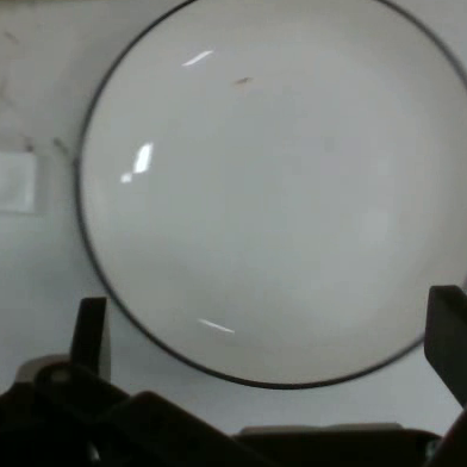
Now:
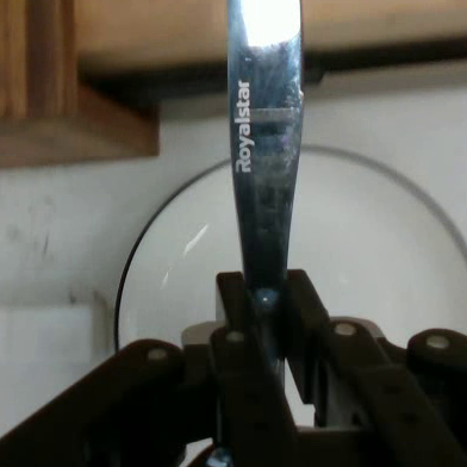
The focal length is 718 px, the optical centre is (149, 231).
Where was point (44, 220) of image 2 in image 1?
[3, 58]
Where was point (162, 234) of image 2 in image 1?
[136, 70]
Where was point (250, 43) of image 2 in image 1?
out of view
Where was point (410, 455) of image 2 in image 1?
on the gripper
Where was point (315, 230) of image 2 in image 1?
[302, 83]
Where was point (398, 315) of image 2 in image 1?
[380, 180]
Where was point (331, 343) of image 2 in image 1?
on the gripper
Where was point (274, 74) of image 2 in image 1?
out of view
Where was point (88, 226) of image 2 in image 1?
[53, 68]
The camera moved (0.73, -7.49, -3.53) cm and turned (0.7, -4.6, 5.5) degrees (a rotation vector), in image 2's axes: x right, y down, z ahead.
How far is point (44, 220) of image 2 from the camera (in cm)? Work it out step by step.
Match in image 1: (3, 58)
Lens distortion: small
With the camera's turn undone = (3, 58) rotated by (-0.7, 4.6, -5.5) degrees = (47, 81)
Shift in y = 81 − 220 = -139 px
Pixels from centre = 81 − 231 = -150 px
Depth = (focal length × move down − pixels from centre × move ahead) ÷ shift = (718 × (-7.49) − (-150) × (-3.53)) ÷ (-139) = (-5377.82 − 529.5) ÷ (-139) = -5907.32 ÷ (-139) = 42.5 cm
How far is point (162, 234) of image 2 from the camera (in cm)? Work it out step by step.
Match in image 1: (136, 70)
Lens distortion: small
With the camera's turn undone = (136, 70) rotated by (-0.7, 4.6, -5.5) degrees = (179, 78)
Shift in y = 78 − 234 = -156 px
Pixels from centre = 78 − 231 = -153 px
Depth = (focal length × move down − pixels from centre × move ahead) ÷ shift = (718 × (-7.49) − (-153) × (-3.53)) ÷ (-156) = (-5377.82 − 540.09) ÷ (-156) = -5917.91 ÷ (-156) = 37.9 cm
